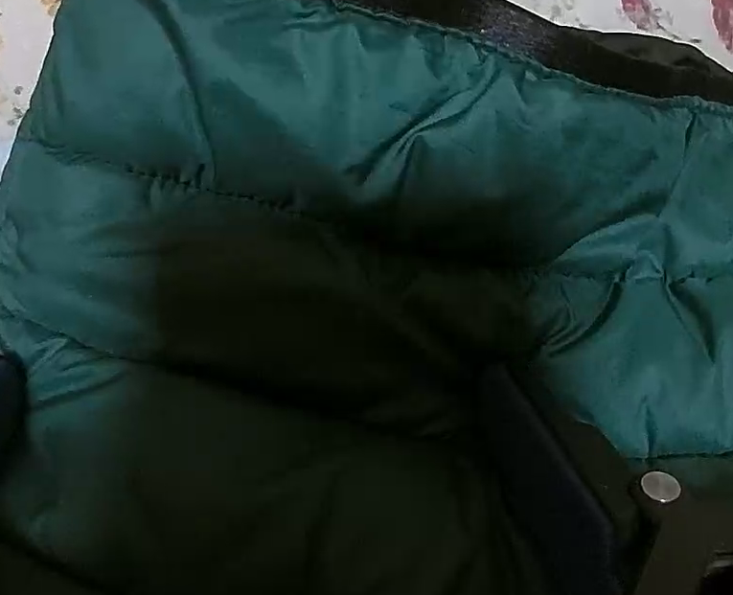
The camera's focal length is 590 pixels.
Let me know the depth of pixel (530,457). In cm, please. Reply in plain English.
Answer: Roughly 9.8 cm from the viewpoint.
Estimate the true distance between pixel (530,457) and pixel (350,518). In cm, please. Reply in plain English.
Answer: 3.3 cm
Checking: how far is pixel (559,292) from pixel (269,202), in cm? Reply in plain English.
Answer: 6.6 cm
What distance separates pixel (559,292) from the camera, in cm? Reply in plain English.
Answer: 12.7 cm or so.
